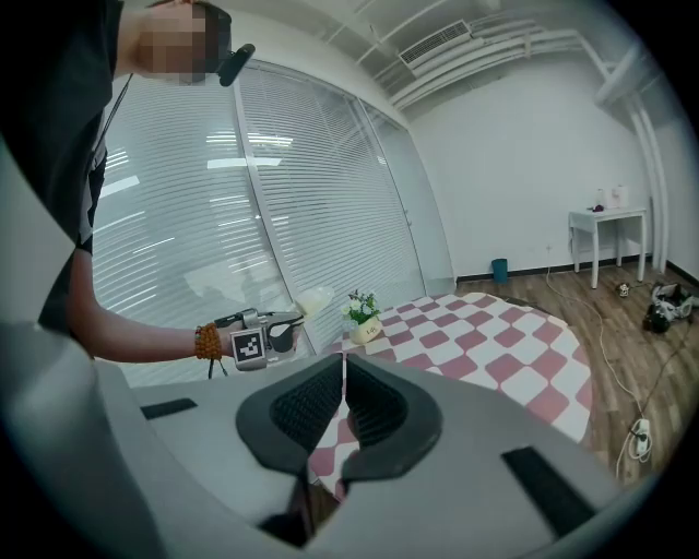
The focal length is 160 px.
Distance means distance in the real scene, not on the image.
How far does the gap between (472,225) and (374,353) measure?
222.3 centimetres

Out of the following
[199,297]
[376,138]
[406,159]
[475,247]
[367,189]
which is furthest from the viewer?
[475,247]

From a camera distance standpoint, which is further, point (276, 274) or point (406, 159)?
point (406, 159)

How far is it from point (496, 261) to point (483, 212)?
65.4cm

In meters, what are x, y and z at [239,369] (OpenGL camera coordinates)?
(-0.183, -0.156, -0.224)

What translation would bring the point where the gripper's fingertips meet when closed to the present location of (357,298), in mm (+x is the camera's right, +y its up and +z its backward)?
(38, -31, -504)

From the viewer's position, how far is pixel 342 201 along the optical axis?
0.820m

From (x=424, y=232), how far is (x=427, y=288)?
0.545 m

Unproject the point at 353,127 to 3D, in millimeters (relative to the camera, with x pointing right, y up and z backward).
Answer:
(28, 1082, -959)

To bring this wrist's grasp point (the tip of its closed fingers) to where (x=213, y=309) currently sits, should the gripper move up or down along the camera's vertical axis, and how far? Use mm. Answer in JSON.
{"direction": "down", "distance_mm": 52}

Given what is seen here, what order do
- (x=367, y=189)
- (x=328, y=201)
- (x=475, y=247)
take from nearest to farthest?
(x=328, y=201) < (x=367, y=189) < (x=475, y=247)

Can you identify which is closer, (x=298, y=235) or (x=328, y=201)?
(x=298, y=235)

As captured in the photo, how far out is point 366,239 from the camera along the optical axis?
0.915 m

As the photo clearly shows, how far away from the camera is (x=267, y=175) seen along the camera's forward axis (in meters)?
0.558

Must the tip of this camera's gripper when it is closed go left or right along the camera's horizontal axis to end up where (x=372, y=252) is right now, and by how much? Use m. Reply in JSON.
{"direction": "right", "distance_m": 0.143}

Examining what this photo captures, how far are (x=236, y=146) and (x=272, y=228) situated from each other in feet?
1.251

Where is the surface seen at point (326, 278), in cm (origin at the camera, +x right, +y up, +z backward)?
(-10.3, -1.3, -71.9)

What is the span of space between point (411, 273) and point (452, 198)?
1500 millimetres

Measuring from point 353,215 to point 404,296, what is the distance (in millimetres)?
652

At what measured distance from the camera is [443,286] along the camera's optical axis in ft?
5.630

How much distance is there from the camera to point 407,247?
1.219 meters

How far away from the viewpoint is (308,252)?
0.669 m

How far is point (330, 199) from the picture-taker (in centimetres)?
76.9

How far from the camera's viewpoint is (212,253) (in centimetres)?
43.2

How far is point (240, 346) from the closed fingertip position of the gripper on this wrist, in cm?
22.1

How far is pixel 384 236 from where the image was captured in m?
1.034

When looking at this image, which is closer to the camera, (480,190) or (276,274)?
(276,274)
